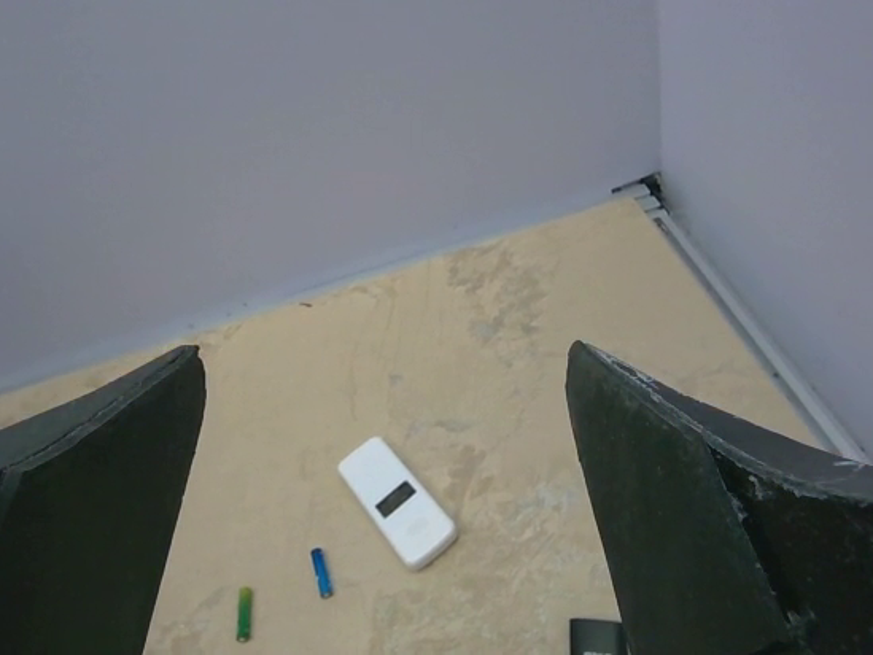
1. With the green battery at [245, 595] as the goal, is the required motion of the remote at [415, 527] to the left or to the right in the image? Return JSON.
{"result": "left"}
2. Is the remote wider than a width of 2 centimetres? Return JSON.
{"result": true}
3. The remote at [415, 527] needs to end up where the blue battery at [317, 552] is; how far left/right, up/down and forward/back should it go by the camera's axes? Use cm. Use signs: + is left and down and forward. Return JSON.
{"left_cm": 8.8, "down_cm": 3.2, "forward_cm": 2.1}
